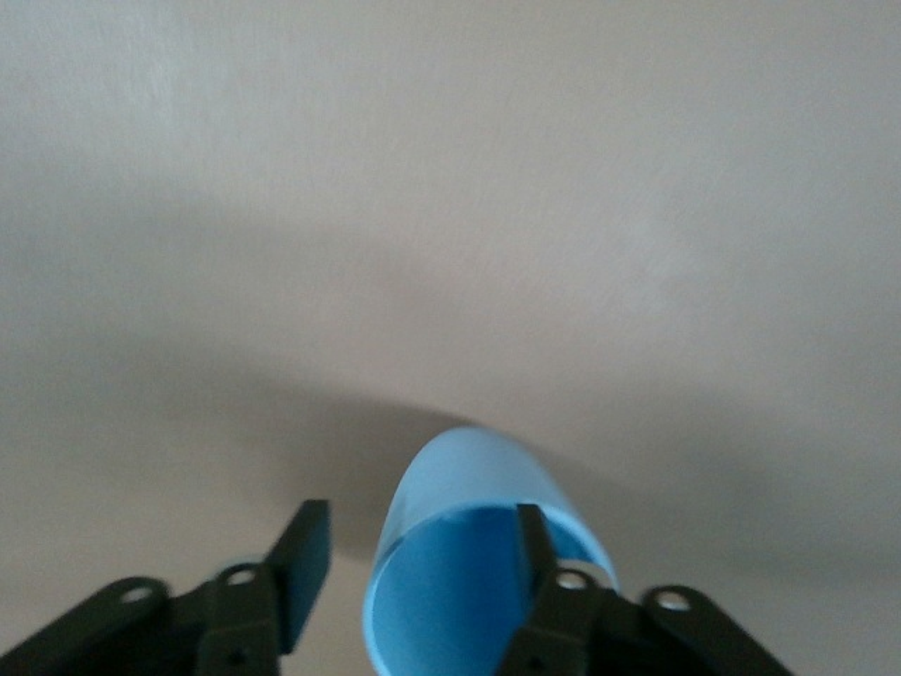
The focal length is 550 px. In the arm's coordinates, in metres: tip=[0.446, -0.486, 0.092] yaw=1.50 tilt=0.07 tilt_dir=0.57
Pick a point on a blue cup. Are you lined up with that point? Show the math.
Blue cup: pixel (445, 609)
Where the gripper would land: (423, 476)
Error right in the picture ~ 0.008 m
Error up in the picture ~ -0.051 m
Picture right, in the arm's axes = (cos(yaw), sin(yaw)) = (cos(1.50), sin(1.50)) = (0.071, 0.997)
Picture up, in the arm's axes = (-sin(yaw), cos(yaw)) = (-0.997, 0.071)
Move = error right * picture right + error up * picture up = 0.008 * (0.071, 0.997) + (-0.051) * (-0.997, 0.071) = (0.051, 0.004) m
Target = tip + move = (0.446, -0.486) + (0.051, 0.004) = (0.497, -0.482) m
Distance to move = sqrt(0.051**2 + 0.004**2) = 0.051 m
Lined up (within 0.02 m)? 0.051 >= 0.02, so no
